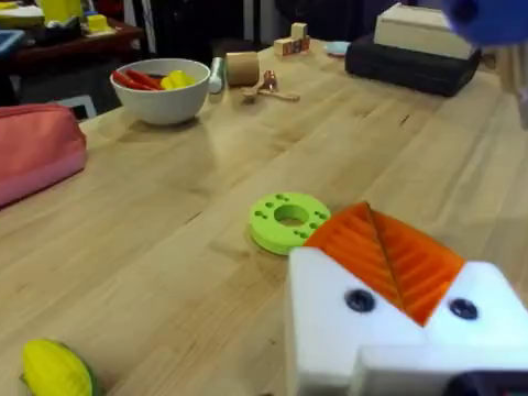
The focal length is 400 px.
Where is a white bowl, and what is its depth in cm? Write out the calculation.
Location: (162, 108)
Opposite edges: (116, 91), (207, 91)
Size in the image = 207 - 116 = 91 px
Physical size: about 13.5 cm
Distance = focal length * physical size / size in the image = 400 * 13.5 / 91 = 59.3 cm
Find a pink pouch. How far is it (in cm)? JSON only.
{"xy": [1, 152], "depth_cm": 46.2}
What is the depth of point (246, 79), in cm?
77.0
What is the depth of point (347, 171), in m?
0.539
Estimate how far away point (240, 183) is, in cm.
51.3
